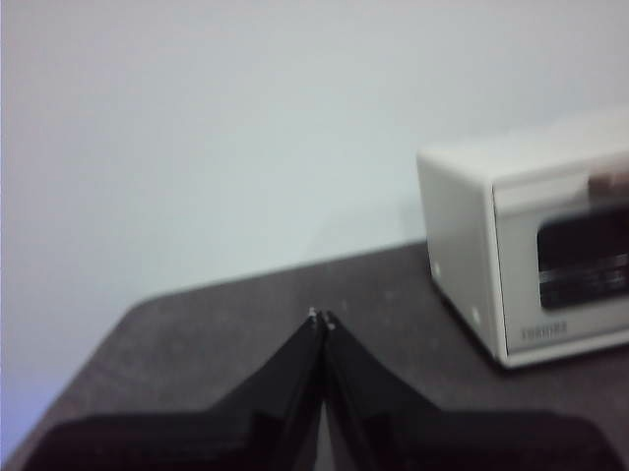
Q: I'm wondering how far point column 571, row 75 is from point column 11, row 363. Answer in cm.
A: 110.6 cm
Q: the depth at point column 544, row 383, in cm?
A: 40.6 cm
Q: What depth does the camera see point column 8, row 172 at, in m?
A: 0.736 m
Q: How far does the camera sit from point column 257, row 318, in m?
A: 0.652 m
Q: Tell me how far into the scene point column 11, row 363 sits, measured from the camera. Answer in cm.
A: 82.7 cm
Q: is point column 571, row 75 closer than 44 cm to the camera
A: no
